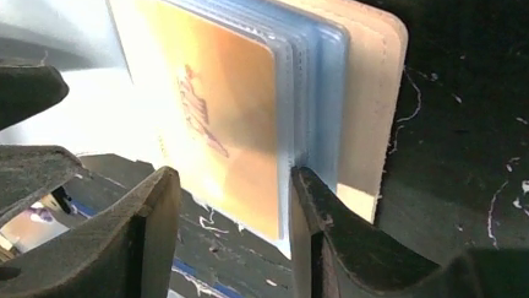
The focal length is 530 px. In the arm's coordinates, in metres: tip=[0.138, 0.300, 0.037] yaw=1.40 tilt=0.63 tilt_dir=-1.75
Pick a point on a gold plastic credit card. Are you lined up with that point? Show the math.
Gold plastic credit card: at (223, 109)
Where the gripper would land if lowered vertically: (247, 157)
Gap right in the image: about -0.008 m
Gap up in the image: about 0.016 m
Image right, in the arm's axes = (cos(yaw), sin(yaw)) = (cos(1.40), sin(1.40)) = (0.170, 0.985)
Image up, in the arm's axes = (-sin(yaw), cos(yaw)) = (-0.985, 0.170)
Move = gap right * image right + gap up * image up = -0.008 * (0.170, 0.985) + 0.016 * (-0.985, 0.170) = (-0.017, -0.005) m
Goal = tip + move = (0.138, 0.300) + (-0.017, -0.005) = (0.121, 0.295) m
Distance to move = sqrt((-0.017)^2 + (-0.005)^2) = 0.018 m
Lined up (within 0.02 m)? 0.018 < 0.02, so yes
